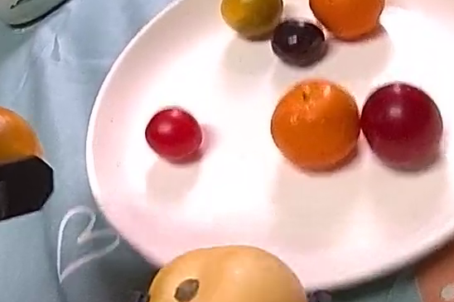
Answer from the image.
If someone accidentally deleted half the image and the orange at (314, 121) vanished, which half went, left or right?
Answer:
Right.
Which side of centre would the white oval plate at (452, 35) appear on in a copy of this photo wrongly mirrored left-to-right twice, left or right?
Answer:
Right.
If the camera pans right, does the orange at (314, 121) leave the frame earlier or later than whatever is at the centre right now?
Answer:
Later.
